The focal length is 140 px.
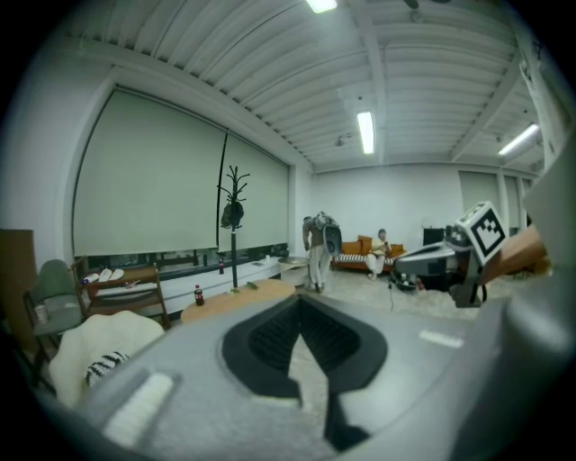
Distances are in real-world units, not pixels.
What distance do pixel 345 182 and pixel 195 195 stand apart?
3.401 meters

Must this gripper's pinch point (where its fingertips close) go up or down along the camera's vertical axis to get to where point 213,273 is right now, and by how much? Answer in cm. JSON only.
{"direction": "down", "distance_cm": 57.8}

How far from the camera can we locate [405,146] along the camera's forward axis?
7.340 feet

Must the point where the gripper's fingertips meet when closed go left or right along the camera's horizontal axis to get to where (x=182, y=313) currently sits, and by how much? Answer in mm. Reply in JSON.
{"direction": "left", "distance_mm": 774}

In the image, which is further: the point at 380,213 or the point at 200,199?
the point at 380,213

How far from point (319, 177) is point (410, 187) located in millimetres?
2448

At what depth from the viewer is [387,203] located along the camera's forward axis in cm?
295.3

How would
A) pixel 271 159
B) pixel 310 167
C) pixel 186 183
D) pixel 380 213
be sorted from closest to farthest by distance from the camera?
1. pixel 186 183
2. pixel 271 159
3. pixel 380 213
4. pixel 310 167

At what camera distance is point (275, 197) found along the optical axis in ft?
9.247

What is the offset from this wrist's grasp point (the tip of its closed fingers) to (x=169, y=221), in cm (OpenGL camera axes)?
(-142.1, 12.9, -109.7)

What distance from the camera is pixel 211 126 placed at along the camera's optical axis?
150.5cm

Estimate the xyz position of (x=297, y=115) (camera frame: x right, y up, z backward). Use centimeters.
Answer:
(3.3, 185.6, -187.3)

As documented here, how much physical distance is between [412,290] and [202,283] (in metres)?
3.096

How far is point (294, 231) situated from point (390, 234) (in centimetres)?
233.1

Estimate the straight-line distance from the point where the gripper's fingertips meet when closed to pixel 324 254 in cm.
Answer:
201.6

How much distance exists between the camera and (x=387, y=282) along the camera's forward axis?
218.9cm

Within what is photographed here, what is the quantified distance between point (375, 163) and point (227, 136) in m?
3.302

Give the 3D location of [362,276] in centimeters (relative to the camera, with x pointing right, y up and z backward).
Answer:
(140.7, -103.7, -260.8)

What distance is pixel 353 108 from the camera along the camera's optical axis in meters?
1.596

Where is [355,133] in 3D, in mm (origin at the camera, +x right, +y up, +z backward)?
(1169, 1823, -2195)

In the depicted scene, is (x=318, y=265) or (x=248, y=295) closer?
(x=248, y=295)

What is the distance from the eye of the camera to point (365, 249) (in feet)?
10.074

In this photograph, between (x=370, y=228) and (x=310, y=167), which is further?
(x=310, y=167)

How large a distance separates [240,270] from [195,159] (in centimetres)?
167.8

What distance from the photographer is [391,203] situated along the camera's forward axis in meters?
2.907

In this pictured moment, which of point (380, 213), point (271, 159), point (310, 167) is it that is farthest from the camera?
point (310, 167)

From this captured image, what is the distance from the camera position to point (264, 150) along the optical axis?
2.433m
